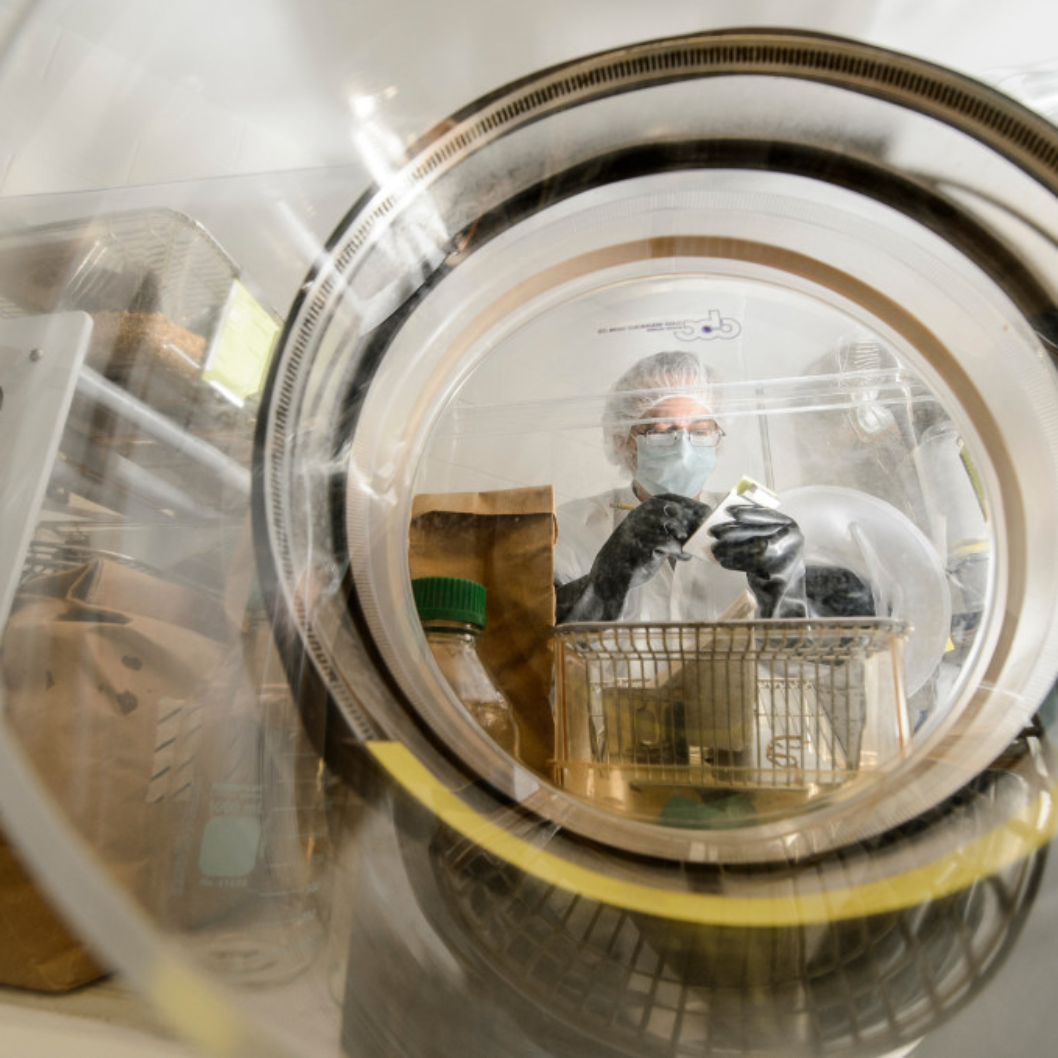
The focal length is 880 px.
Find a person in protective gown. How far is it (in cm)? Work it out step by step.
Position in the image: (670, 511)
Endpoints: (603, 412), (770, 616)
Apparent size = √((770 - 603)² + (616 - 412)²) = 264 px
True size ≈ 40.9 cm
Depth = focal length × true size / apparent size = 880 × 40.9 / 264 = 136.3 cm
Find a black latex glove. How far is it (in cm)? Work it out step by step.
Position in the image: (631, 557)
Endpoints: (557, 620), (692, 500)
Apparent size = √((692 - 557)² + (620 - 500)²) = 181 px
True size ≈ 28.0 cm
Depth = focal length × true size / apparent size = 880 × 28.0 / 181 = 136.1 cm
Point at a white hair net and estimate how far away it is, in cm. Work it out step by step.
Position in the image: (653, 393)
Endpoints: (602, 426), (700, 362)
Apparent size = √((700 - 602)² + (426 - 362)²) = 117 px
True size ≈ 20.4 cm
Depth = focal length × true size / apparent size = 880 × 20.4 / 117 = 153.4 cm
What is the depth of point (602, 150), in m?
1.025
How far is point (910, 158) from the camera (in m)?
0.952
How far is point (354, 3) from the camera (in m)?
1.035
